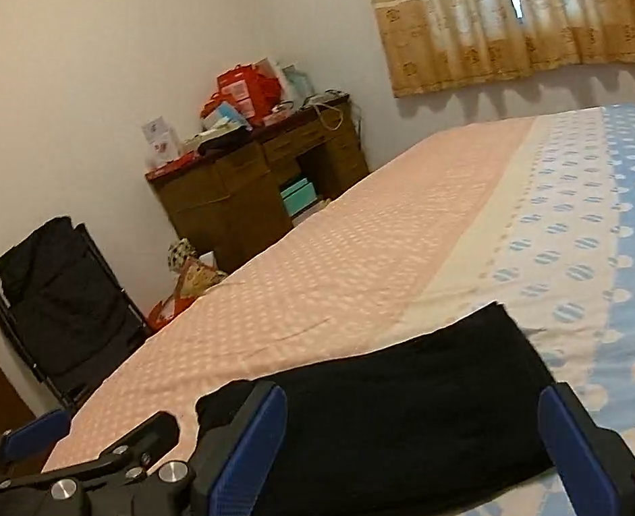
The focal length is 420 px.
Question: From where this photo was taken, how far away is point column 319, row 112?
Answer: Its depth is about 228.3 centimeters.

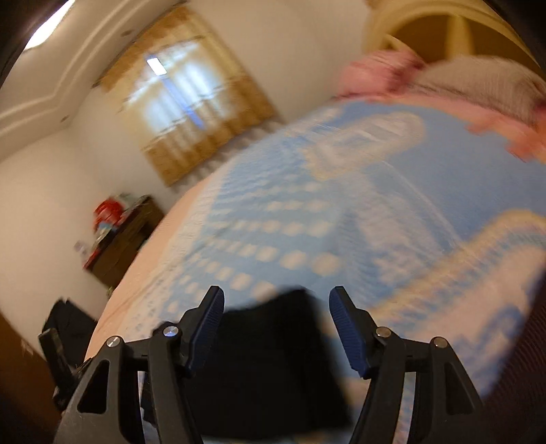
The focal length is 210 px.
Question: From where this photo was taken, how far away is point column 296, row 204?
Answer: Its depth is about 41.2 centimeters.

